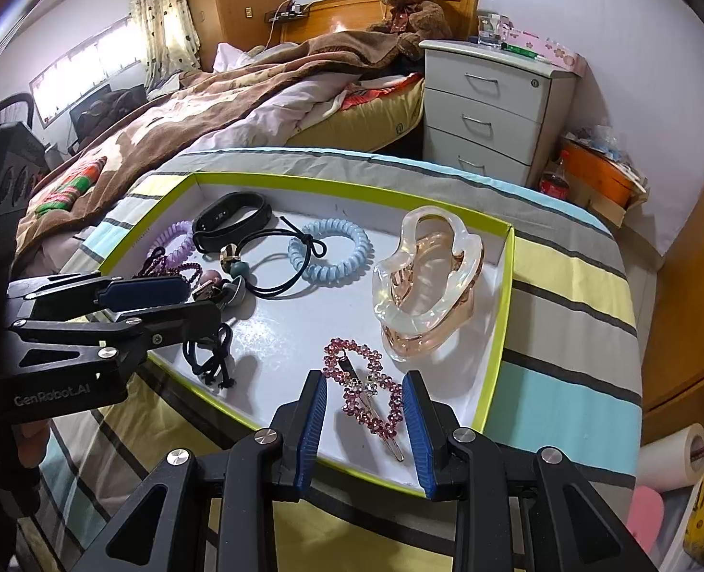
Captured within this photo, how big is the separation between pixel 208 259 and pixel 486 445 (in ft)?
0.691

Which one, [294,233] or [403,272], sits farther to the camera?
[294,233]

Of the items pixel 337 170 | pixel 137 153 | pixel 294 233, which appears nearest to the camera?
pixel 294 233

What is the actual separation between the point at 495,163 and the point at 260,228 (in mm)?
821

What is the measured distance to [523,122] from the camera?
0.610 meters

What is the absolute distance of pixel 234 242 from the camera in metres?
0.202

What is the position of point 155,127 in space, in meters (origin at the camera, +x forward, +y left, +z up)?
(0.652, 0.596, 0.492)

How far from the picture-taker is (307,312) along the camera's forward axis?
0.168 meters

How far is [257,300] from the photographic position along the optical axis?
177 millimetres

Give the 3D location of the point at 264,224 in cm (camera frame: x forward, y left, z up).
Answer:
(21.7, 6.7, 4.8)

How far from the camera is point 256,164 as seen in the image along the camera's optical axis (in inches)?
11.69

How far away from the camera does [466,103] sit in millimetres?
705

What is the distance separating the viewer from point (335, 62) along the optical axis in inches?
26.76

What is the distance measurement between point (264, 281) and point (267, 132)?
21.06 inches

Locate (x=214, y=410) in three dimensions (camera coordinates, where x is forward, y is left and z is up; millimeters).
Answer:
(136, 74, -65)

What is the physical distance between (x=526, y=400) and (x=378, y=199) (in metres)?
0.150

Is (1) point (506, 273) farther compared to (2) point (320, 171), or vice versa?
(2) point (320, 171)

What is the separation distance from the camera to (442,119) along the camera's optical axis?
0.803m

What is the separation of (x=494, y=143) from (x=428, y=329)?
0.847m

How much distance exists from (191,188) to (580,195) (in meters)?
1.054

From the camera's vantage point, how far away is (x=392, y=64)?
80.1 centimetres

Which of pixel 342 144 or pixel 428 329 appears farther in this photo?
pixel 342 144

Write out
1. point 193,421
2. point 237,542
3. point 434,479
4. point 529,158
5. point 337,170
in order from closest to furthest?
point 237,542 < point 434,479 < point 193,421 < point 337,170 < point 529,158
